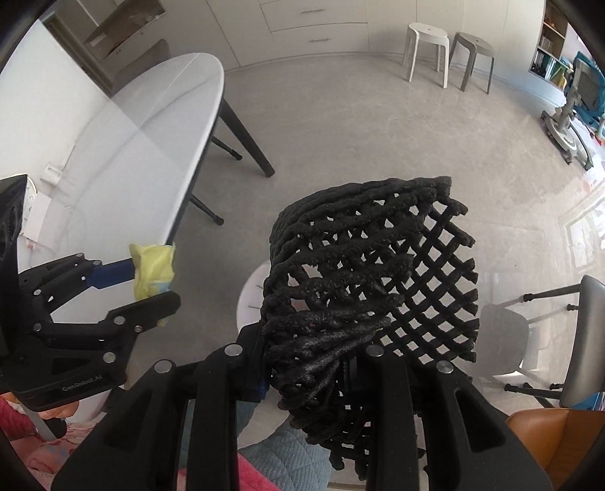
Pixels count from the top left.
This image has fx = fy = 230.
Query: From the camera's point of view, is pixel (x=199, y=180) more than 97 cm away? Yes or no?
Result: Yes.
Query: Which is closer: pixel (x=481, y=142), pixel (x=207, y=121)?
Result: pixel (x=207, y=121)
Query: Please report the distance between the lens and pixel (x=397, y=143). Answer in cm. Digits only.
Result: 108.1
Query: From where this photo was taken, how far away is pixel (x=203, y=263), in cm? Digits only.
Result: 110.0
Query: How far is pixel (x=290, y=353) from me, looking through this camera, in cm? Digits only.
Result: 7.4
Query: Pixel (x=381, y=60) is how far from the camera, in cm? Digits only.
Result: 136.0
